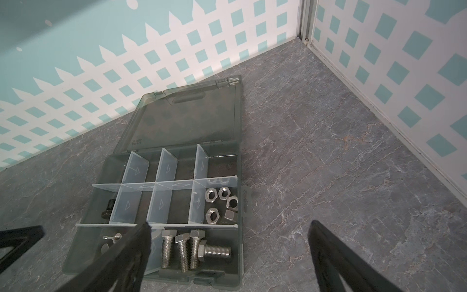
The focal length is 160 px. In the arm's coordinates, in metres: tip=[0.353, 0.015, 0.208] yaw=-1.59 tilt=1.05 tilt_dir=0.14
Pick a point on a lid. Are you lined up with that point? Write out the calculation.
Lid: pixel (192, 114)
Spot straight below the gripper: (261, 243)
Gap right in the picture ≈ -0.143 m
Gap up in the picture ≈ 0.269 m
Picture right, in the arm's axes = (cos(yaw), sin(yaw)) = (cos(-1.59), sin(-1.59)) = (-0.019, -1.000)
Picture up, in the arm's axes = (-sin(yaw), cos(yaw)) = (1.000, -0.019)
Move = gap right * picture right + gap up * picture up = -0.143 * (-0.019, -1.000) + 0.269 * (1.000, -0.019) = (0.272, 0.138) m
Goal = tip + move = (0.353, 0.015) + (0.272, 0.138) = (0.625, 0.153) m
Distance to move = sqrt(0.272^2 + 0.138^2) = 0.305 m
Lined up (within 0.02 m)? 0.305 >= 0.02, so no
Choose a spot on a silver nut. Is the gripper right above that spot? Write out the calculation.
Silver nut: pixel (224, 193)
Spot straight below the gripper: (261, 243)
Gap right in the picture ≈ -0.057 m
Gap up in the picture ≈ 0.076 m
Picture right, in the arm's axes = (cos(yaw), sin(yaw)) = (cos(-1.59), sin(-1.59)) = (-0.019, -1.000)
Picture up, in the arm's axes = (-sin(yaw), cos(yaw)) = (1.000, -0.019)
Move = gap right * picture right + gap up * picture up = -0.057 * (-0.019, -1.000) + 0.076 * (1.000, -0.019) = (0.077, 0.056) m
Goal = tip + move = (0.353, 0.015) + (0.077, 0.056) = (0.430, 0.071) m
Distance to move = sqrt(0.077^2 + 0.056^2) = 0.095 m
Lined up (within 0.02 m)? 0.095 >= 0.02, so no
